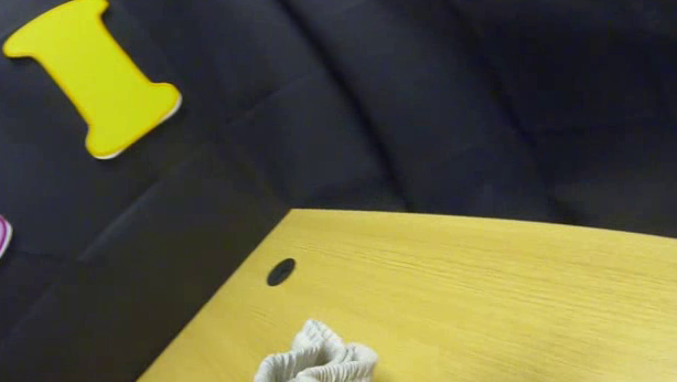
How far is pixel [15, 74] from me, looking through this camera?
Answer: Around 0.301 m.
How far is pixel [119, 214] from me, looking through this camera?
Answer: Around 0.420 m.
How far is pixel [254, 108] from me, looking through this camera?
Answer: Around 0.562 m.
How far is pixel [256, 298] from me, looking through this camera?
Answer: Around 0.473 m.
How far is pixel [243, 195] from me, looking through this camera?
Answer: Around 0.566 m.
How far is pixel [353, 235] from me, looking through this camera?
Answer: Around 0.484 m.
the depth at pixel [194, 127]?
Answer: Around 0.495 m.
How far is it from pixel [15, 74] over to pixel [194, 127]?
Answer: Around 0.294 m.
